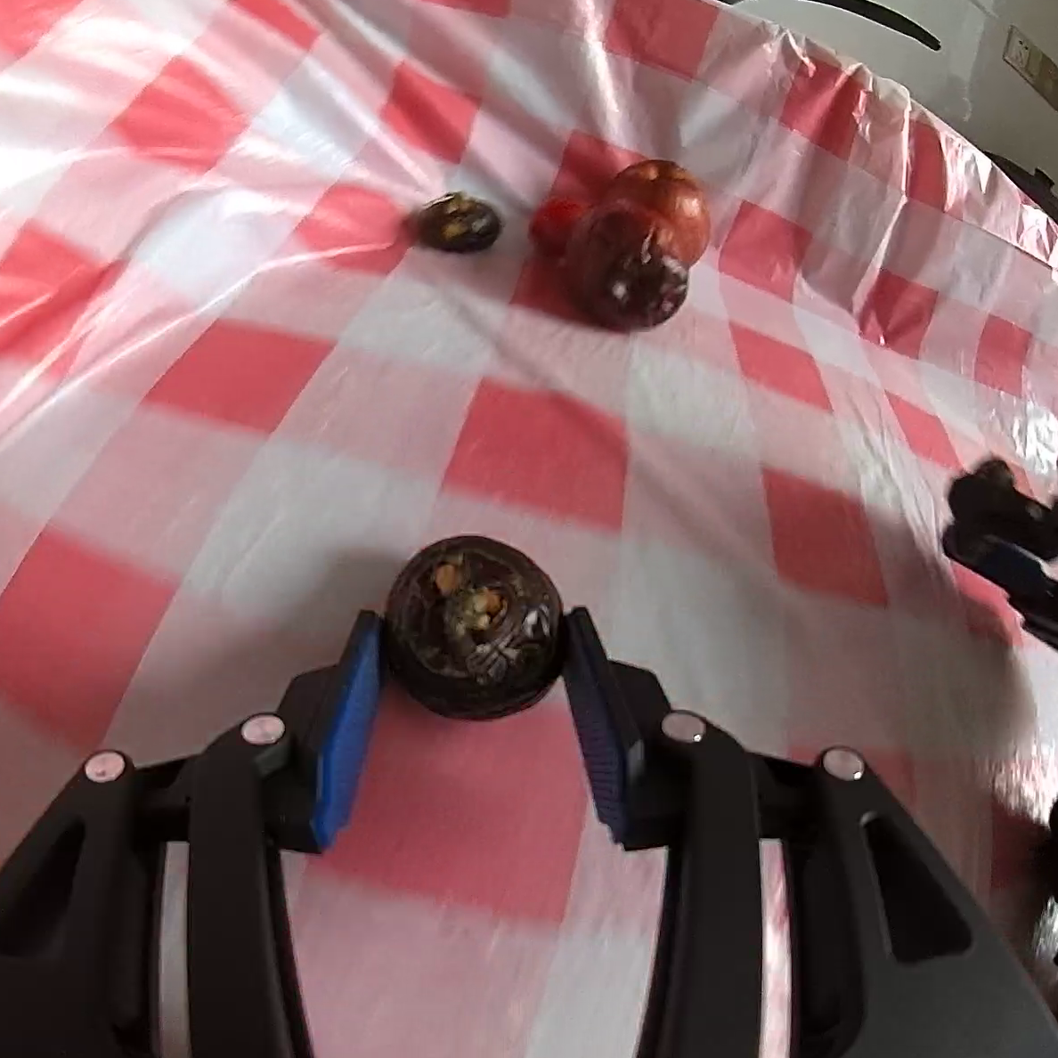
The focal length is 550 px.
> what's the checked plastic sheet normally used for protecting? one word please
table
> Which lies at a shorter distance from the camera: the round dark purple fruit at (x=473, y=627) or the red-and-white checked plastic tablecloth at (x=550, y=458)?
the round dark purple fruit
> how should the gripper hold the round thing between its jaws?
hold it gently but steadily from both sides so it doesn't get squashed or slip out.
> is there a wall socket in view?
yes, there's one on the wall in the top right corner.
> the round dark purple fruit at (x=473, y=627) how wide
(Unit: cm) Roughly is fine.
4 cm
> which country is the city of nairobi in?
nairobi is in kenya.
